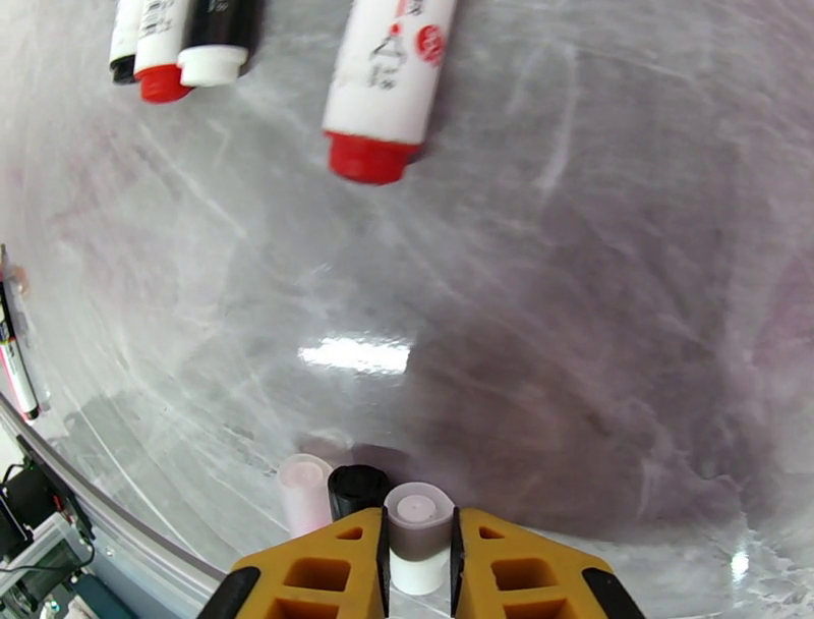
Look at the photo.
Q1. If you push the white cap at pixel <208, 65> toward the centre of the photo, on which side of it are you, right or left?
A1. left

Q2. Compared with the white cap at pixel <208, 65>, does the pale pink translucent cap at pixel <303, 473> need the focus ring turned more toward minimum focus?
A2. no

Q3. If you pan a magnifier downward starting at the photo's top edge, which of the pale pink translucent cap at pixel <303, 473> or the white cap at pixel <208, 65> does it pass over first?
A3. the white cap

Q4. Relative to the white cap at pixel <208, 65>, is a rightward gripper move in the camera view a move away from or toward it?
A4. away from

